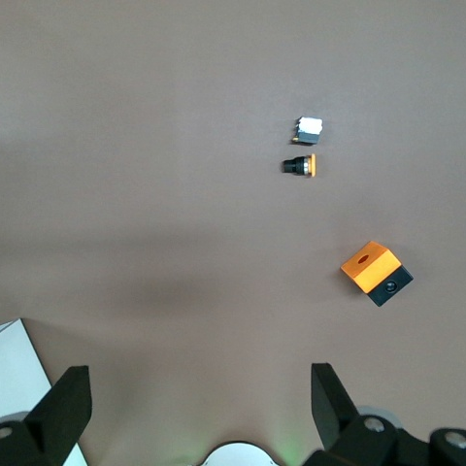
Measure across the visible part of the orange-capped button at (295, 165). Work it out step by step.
Actual size ≈ 5.3 cm
Opposite edges: (282, 165), (315, 165)
Size in the image = 315 - 282 = 33 px
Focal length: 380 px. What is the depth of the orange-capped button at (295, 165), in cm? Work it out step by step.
Depth = focal length · actual size / size in the image = 380 · 5.3 / 33 = 61.0 cm
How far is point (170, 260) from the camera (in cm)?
66.4
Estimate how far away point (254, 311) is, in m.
0.677
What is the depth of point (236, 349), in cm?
69.0
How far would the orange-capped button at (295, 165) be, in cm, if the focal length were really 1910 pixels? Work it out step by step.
Depth = focal length · actual size / size in the image = 1910 · 5.3 / 33 = 306.8 cm
